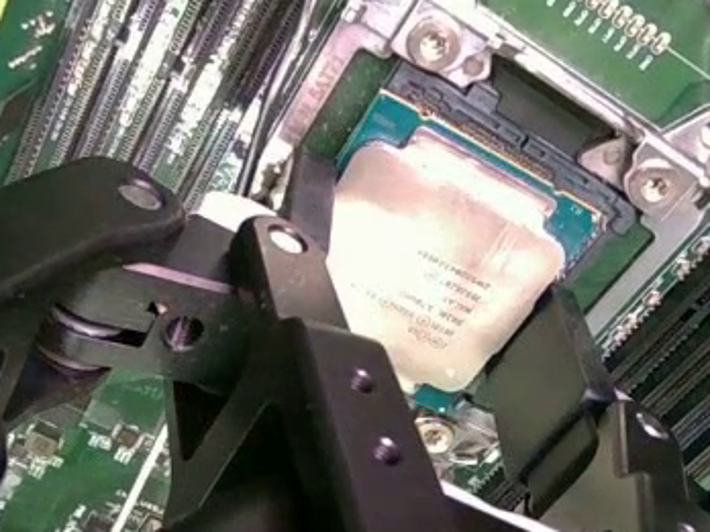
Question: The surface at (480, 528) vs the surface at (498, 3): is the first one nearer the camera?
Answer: Yes.

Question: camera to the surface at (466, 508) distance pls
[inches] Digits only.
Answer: 3.3

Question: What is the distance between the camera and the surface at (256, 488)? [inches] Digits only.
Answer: 2.9

